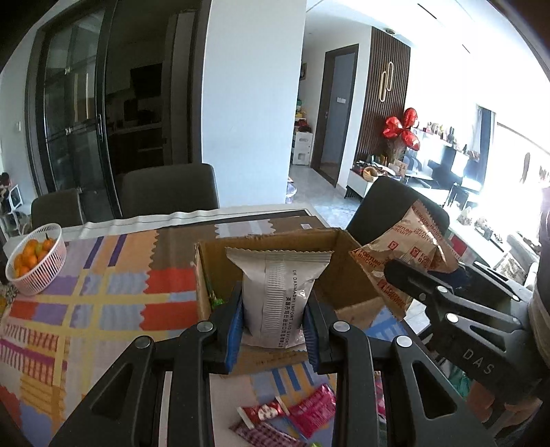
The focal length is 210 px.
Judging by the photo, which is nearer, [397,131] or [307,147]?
[397,131]

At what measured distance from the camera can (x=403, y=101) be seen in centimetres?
194.1

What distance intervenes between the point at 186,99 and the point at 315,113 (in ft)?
8.751

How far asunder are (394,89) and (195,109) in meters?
2.348

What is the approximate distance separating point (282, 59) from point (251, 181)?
875mm

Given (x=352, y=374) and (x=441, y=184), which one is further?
(x=441, y=184)

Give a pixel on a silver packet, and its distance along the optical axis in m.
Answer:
(275,292), 0.096 m

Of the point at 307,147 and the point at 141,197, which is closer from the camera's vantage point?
the point at 141,197

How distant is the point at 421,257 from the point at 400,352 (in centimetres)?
8.6

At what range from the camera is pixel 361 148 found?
2287 mm

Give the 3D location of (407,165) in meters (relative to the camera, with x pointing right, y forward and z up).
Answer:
(1.754, 2.244, 0.890)

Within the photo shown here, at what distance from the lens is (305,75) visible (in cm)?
316.5

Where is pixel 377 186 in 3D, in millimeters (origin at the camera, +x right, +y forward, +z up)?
(430, 773, 192)

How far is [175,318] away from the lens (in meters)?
0.333

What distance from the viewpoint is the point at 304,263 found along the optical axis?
0.106 m

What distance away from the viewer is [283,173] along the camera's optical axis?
1479 mm

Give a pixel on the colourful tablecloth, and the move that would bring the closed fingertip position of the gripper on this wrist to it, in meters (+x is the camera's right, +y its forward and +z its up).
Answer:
(103, 292), offset (-0.369, 0.209, -0.094)

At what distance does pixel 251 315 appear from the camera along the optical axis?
0.099 meters

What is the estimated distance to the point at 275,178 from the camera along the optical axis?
148.1cm
